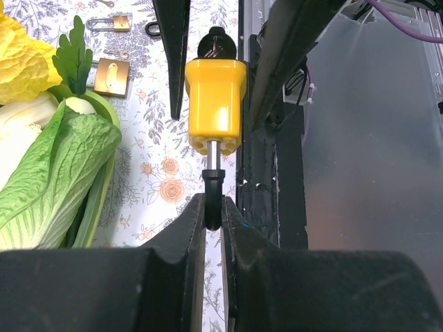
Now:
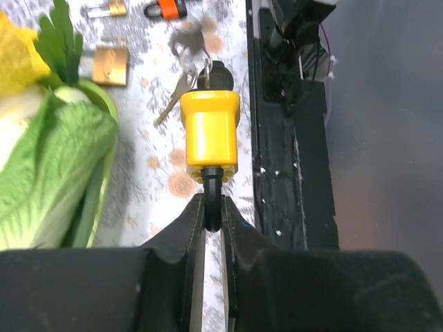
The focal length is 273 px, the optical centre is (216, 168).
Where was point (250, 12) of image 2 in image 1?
[241, 37]
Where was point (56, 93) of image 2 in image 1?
[67, 103]
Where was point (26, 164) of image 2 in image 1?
[41, 166]
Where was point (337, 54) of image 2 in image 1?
[316, 82]
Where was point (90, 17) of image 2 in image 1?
[95, 30]
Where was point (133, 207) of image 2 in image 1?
[126, 209]
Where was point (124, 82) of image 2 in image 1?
[124, 94]
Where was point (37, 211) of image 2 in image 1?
[48, 209]
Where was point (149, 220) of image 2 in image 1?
[141, 222]
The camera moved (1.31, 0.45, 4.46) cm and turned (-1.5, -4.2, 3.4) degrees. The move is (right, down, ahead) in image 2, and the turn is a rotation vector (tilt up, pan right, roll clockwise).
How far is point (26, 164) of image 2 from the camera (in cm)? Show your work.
Same point in image 1: (41, 166)
Lens distortion: small
Corrected for the turn = (41, 166) rotated by (1.5, 4.2, -3.4) degrees = (68, 168)
Parallax in x = 68 - 26 = 42 px
Pixels from centre = 68 - 216 = -148 px
Depth = (focal length × move right - pixels from centre × move ahead) / parallax = (273 × 1.31 - (-148) × 4.46) / 42 = (357.63 - (-660.08)) / 42 = 1017.71 / 42 = 24.2 cm
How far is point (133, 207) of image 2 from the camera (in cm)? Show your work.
Same point in image 1: (126, 209)
Lens distortion: small
Corrected for the turn = (126, 209) rotated by (1.5, 4.2, -3.4) degrees = (150, 205)
Parallax in x = 150 - 133 = 17 px
Pixels from centre = 150 - 216 = -66 px
Depth = (focal length × move right - pixels from centre × move ahead) / parallax = (273 × 1.31 - (-66) × 4.46) / 17 = (357.63 - (-294.36)) / 17 = 651.99 / 17 = 38.4 cm
